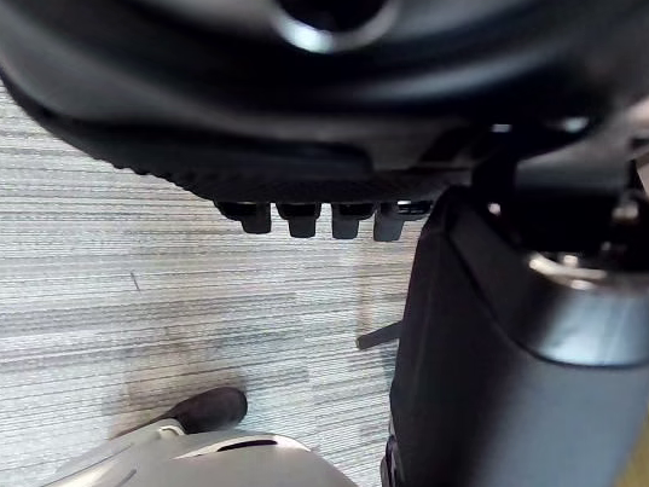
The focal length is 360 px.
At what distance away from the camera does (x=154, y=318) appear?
1.710ft

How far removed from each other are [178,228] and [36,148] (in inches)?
8.85

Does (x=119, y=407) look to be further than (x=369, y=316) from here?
No

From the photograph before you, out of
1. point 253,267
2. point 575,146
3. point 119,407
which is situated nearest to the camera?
point 575,146

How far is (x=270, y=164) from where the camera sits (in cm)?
6.3

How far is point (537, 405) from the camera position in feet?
0.13

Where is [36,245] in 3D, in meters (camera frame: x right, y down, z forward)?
(-0.395, 0.004, 0.501)

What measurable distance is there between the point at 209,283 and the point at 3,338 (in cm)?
26.1

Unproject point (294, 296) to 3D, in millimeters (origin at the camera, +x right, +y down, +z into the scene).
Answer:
(-51, 89, 596)

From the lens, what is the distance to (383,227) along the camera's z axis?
0.12 metres

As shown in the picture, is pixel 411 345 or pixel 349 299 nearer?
pixel 411 345

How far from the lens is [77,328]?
1.607 feet

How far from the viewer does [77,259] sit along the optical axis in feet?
1.68

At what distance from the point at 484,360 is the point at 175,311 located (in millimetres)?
551

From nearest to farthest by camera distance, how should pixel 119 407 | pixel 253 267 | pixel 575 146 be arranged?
pixel 575 146, pixel 119 407, pixel 253 267

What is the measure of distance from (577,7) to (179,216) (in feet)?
1.94

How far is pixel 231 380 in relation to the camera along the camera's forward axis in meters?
0.53

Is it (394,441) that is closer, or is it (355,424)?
(394,441)

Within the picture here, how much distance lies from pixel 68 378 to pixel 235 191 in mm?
539

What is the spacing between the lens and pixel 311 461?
8.6 centimetres

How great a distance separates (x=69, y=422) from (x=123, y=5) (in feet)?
1.89

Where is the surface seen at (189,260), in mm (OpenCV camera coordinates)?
(-209, 27, 559)

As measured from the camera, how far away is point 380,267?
664 mm
